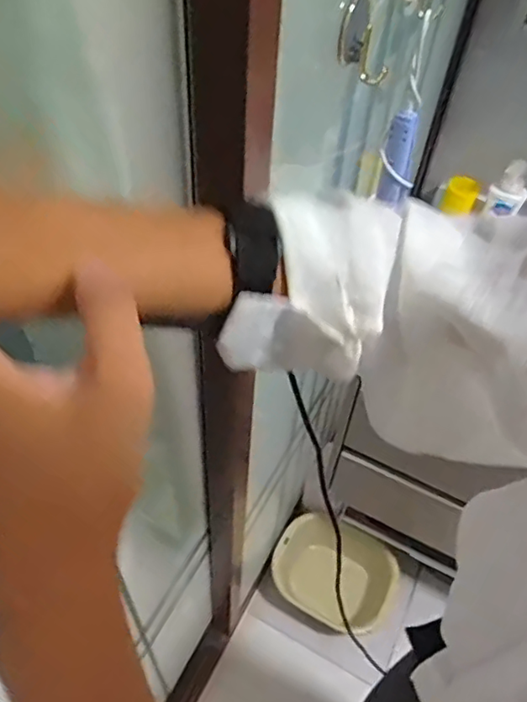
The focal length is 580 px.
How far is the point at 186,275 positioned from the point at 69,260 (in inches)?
2.39

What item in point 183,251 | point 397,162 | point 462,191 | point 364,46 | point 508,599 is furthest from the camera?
point 462,191

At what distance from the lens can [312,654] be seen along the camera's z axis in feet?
4.372

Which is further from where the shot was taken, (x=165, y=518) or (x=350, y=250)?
(x=165, y=518)

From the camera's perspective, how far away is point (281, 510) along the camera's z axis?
1433 millimetres

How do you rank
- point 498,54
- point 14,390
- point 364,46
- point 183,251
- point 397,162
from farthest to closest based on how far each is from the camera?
1. point 498,54
2. point 397,162
3. point 364,46
4. point 183,251
5. point 14,390

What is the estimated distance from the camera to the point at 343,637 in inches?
52.99

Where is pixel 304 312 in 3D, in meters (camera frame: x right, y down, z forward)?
(0.019, -0.018, 0.273)

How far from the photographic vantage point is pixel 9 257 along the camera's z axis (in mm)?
212

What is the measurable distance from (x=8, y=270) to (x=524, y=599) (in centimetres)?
29.9

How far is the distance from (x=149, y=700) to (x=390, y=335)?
0.645 ft

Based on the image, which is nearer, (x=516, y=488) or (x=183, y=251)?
(x=183, y=251)

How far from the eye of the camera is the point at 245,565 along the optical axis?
139.9 cm

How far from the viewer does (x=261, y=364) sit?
0.989 feet

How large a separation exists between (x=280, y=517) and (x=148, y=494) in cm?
32.7

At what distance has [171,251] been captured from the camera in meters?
0.264

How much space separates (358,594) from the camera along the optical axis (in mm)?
1452

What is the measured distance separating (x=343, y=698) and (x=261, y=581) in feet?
0.995

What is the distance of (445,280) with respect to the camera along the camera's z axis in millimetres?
282

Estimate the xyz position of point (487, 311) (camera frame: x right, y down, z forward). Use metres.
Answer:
(0.105, -0.019, 0.270)

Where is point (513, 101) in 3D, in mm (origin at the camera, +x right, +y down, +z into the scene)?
(430, -429, 981)

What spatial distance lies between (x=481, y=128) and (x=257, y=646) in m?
1.207

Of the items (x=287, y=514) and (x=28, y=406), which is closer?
(x=28, y=406)
